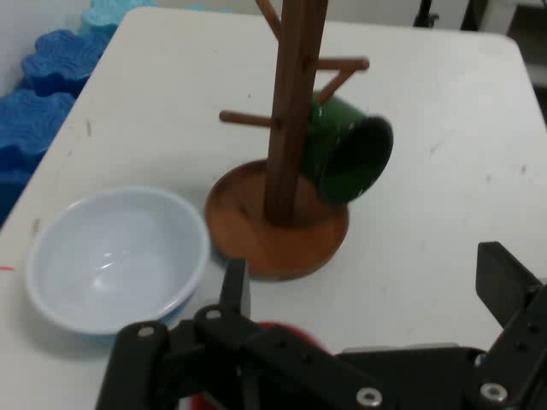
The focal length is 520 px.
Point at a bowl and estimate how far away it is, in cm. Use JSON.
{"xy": [115, 260], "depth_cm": 46.5}
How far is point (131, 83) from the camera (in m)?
0.676
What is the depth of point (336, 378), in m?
0.101
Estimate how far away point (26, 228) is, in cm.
50.6
